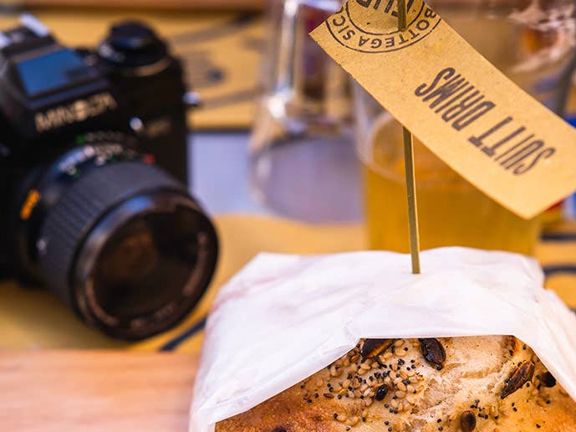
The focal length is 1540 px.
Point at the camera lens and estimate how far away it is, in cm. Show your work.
Position in the image: (127, 249)
Edge pixels: (57, 201), (199, 297)
Size in the image = √((199 − 57)² + (297 − 201)²) = 171 px
Real size ≈ 6.4 cm
Distance = focal length × real size / size in the image = 1540 × 6.4 / 171 = 57.6 cm
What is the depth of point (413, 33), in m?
0.45
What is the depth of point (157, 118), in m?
0.62
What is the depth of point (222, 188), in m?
0.71
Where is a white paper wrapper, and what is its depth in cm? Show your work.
Position in the image: (354, 307)
Edge pixels: (203, 362), (552, 292)
Size in the image = √((552 − 203)² + (362 − 292)²) = 356 px
Real size ≈ 11.2 cm
Distance = focal length × real size / size in the image = 1540 × 11.2 / 356 = 48.4 cm
